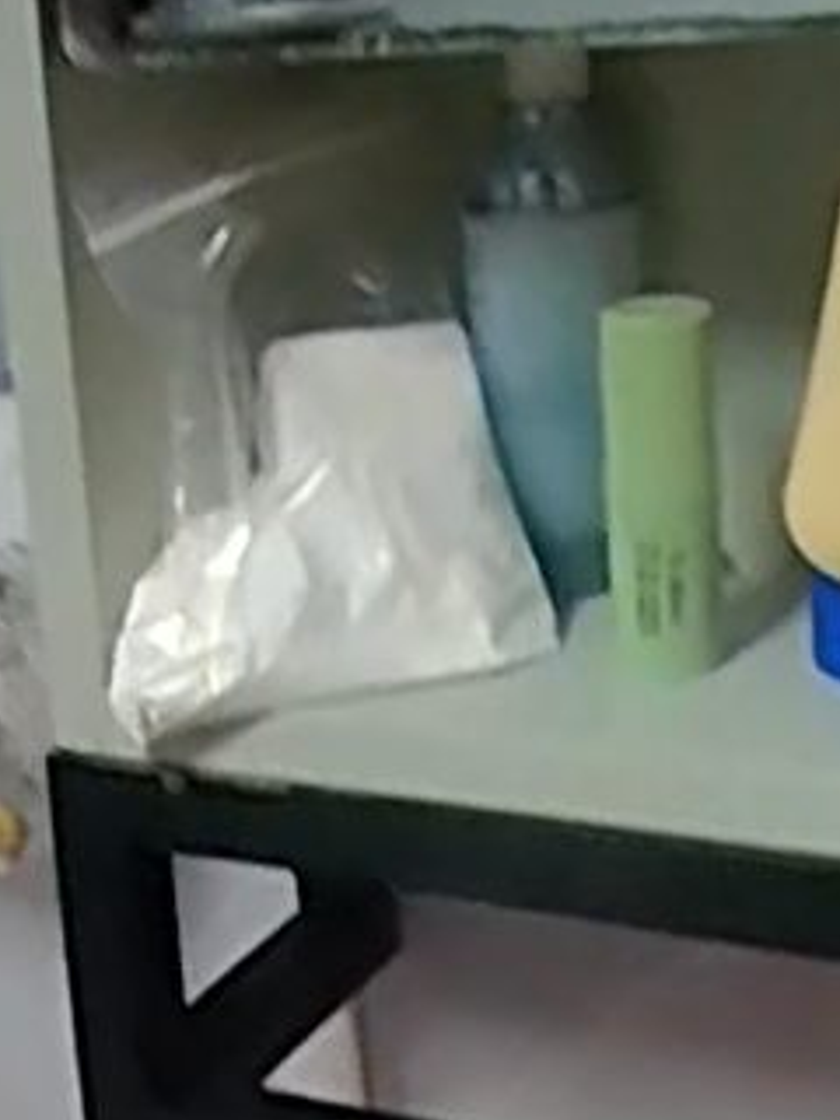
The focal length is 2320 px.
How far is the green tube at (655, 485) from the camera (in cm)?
45.6
